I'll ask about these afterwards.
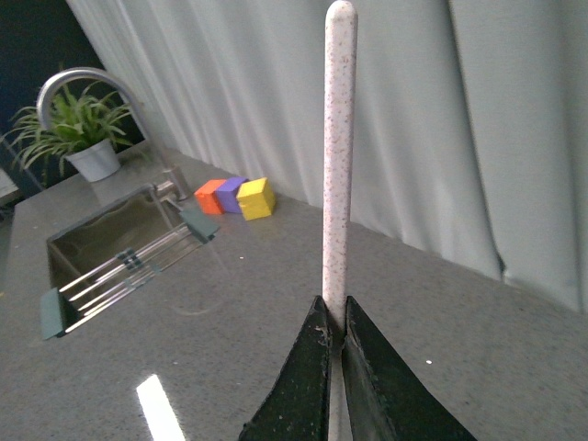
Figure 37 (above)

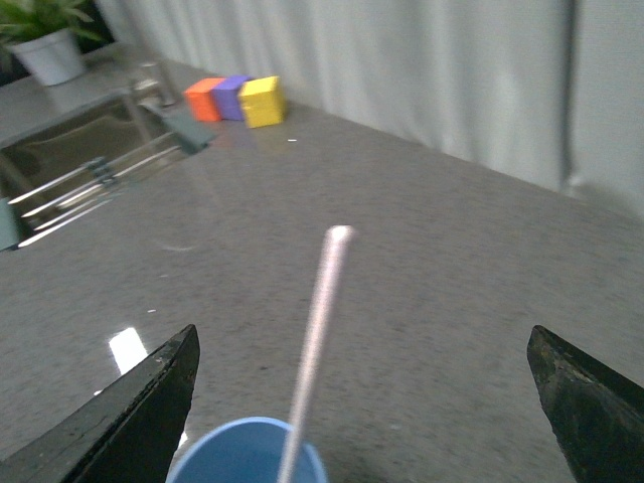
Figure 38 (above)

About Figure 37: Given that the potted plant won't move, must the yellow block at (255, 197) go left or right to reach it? left
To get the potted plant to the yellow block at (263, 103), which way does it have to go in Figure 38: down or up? down
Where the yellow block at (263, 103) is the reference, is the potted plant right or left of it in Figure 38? left
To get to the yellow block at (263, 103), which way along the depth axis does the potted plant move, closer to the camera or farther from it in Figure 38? closer
